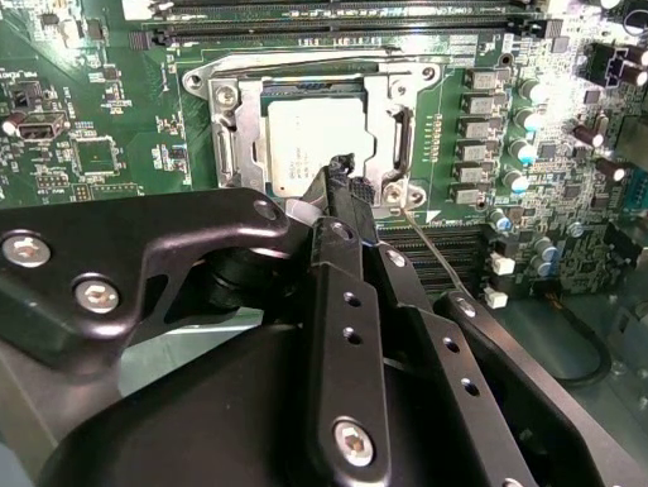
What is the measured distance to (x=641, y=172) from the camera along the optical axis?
0.765ft

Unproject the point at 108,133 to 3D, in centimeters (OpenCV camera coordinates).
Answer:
(-8.9, -4.5, 20.1)

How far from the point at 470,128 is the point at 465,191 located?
0.029 m

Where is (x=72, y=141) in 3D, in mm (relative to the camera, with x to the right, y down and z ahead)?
(-104, -42, 201)

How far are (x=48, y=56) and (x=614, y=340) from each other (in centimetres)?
27.0

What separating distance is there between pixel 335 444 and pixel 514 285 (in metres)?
0.224

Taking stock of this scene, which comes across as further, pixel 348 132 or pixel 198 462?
pixel 348 132

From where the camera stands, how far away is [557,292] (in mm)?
270

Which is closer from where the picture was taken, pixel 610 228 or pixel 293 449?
pixel 293 449

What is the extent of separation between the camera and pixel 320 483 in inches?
2.40

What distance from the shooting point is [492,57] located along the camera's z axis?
202 millimetres

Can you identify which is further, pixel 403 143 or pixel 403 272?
pixel 403 143

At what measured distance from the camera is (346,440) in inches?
2.57

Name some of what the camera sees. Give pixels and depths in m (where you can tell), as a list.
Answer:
- thin wire locking lever (436, 251)
- silvery cpu cover (403, 143): 0.213 m

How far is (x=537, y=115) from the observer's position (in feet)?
0.685

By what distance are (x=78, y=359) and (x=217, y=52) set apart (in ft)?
0.495

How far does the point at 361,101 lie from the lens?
0.200 metres

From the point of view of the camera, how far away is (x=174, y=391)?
0.224 ft
